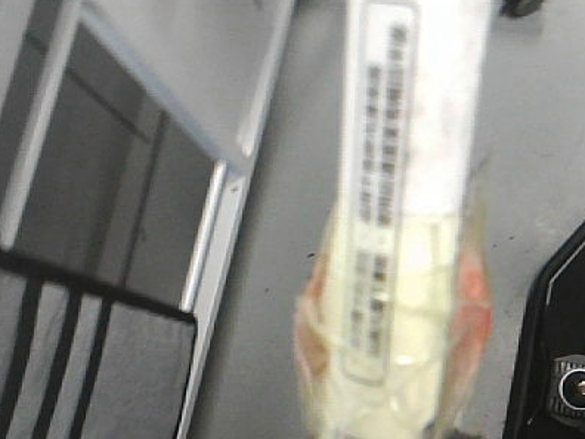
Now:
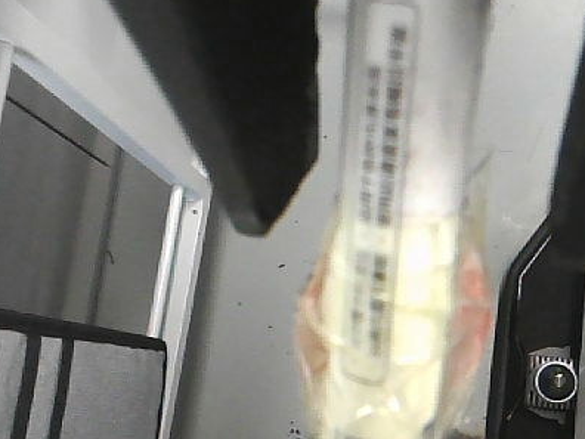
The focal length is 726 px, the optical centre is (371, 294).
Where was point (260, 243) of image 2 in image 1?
[293, 228]
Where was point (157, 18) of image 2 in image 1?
moved
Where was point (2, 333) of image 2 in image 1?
[46, 287]
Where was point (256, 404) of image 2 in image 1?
[275, 391]
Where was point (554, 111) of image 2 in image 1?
out of view
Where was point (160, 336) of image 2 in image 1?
[191, 311]
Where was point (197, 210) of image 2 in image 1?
[237, 189]
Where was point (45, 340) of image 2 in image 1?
[85, 299]
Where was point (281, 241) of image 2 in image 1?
[311, 231]
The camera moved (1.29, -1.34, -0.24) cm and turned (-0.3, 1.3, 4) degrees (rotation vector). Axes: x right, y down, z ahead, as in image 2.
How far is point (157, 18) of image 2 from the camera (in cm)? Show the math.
Match in image 1: it moved, so can't triangulate
Estimated depth ~ 6.9 cm
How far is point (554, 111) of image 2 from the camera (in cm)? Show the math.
Match in image 1: out of view, so can't triangulate
Estimated depth ~ 107.0 cm
